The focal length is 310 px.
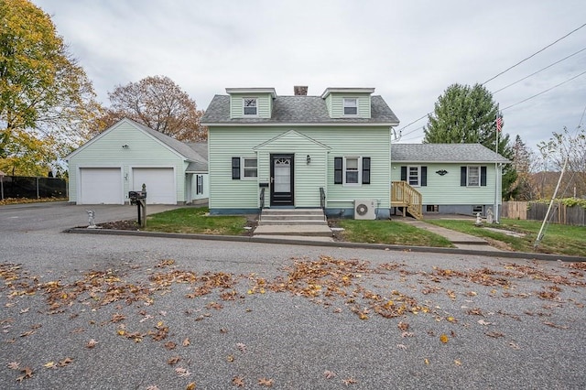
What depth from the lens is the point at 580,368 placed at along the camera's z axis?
2898mm

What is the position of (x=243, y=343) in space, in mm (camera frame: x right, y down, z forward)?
(-524, 1562, 3277)

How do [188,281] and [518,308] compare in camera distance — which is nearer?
[518,308]

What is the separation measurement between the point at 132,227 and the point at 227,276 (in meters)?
6.45

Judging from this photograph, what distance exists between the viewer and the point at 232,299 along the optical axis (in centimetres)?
450

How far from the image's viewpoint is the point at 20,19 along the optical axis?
62.2ft

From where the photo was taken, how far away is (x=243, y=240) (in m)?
9.37

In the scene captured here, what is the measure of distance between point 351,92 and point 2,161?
22302 mm

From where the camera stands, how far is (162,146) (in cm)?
2042

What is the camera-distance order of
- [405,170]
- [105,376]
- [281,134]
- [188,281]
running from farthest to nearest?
[405,170] > [281,134] > [188,281] > [105,376]

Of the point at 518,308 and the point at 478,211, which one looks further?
the point at 478,211

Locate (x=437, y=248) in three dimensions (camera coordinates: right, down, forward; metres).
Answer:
(3.95, 1.47, 8.55)

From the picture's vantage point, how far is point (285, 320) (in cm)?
385

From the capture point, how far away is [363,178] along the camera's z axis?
14.6 m

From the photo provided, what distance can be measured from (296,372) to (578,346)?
3.07m

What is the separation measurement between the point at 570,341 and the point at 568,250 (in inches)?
272

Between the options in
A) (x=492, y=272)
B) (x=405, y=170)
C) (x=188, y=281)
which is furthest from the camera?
(x=405, y=170)

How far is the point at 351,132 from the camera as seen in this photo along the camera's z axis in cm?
1465

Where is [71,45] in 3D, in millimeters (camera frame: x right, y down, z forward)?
(-16138, -10926, 22781)

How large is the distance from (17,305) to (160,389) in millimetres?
3042

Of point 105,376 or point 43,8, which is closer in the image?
point 105,376

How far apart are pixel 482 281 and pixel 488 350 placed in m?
2.91

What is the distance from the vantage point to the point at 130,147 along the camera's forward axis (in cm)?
2025
